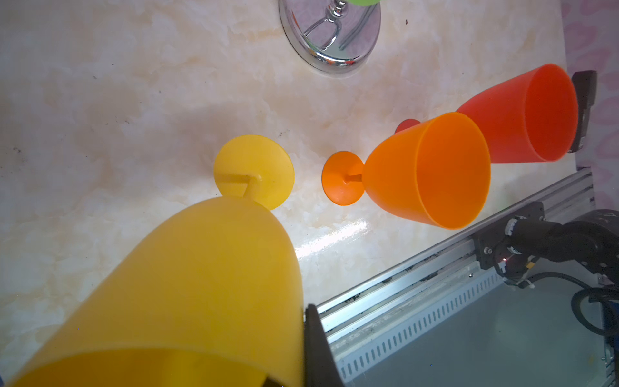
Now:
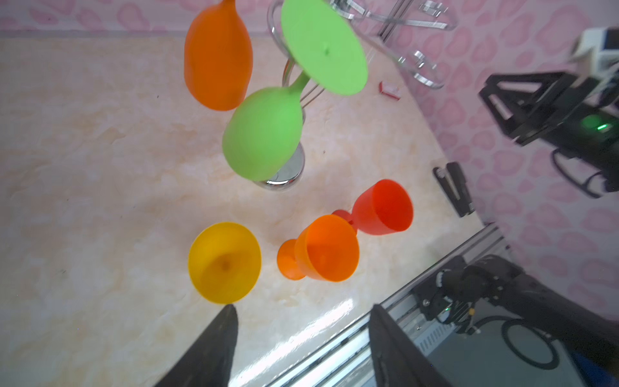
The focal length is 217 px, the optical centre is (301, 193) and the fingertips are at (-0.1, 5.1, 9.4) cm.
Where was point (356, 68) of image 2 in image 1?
out of view
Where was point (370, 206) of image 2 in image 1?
[516, 111]
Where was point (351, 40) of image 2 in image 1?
out of view
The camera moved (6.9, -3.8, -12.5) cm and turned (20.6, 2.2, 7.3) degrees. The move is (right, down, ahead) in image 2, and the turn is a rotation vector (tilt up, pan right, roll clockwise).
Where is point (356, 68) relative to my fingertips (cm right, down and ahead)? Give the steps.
In image 1: out of view, so can't triangulate
Estimated depth: about 16.1 cm
Right of the camera: about 4.1 cm
Down from the camera: about -8.7 cm
From the fingertips = (right, down, depth) - fingertips = (4.1, -8.7, 16.1) - (-0.1, 5.1, 9.4) = (4.2, -13.8, 6.7) cm
Is that point where the fingertips would close? no
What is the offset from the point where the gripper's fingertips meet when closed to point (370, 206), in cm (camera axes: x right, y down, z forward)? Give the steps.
In image 1: (516, 111)
Lens distortion: small
Without the rotation = (516, 111) rotated by (-20.6, -2.2, -7.3) degrees = (478, 171)
Shift in x = 478 - 370 = 108 px
Pixels from centre = 478 - 301 = 177 px
Depth = (focal length * move right - pixels from centre * move ahead) / shift = (217 * 6.9 - 177 * (-12.5)) / 108 = (1497.3 - (-2212.5)) / 108 = 3709.8 / 108 = 34.4 cm
Right of the camera: about 11.0 cm
Down from the camera: about 1.9 cm
From the fingertips = (right, down, depth) - fingertips = (11.0, 1.9, 34.4) - (-0.1, 5.1, 9.4) = (11.1, -3.2, 25.0) cm
Is that point where the fingertips would close? no
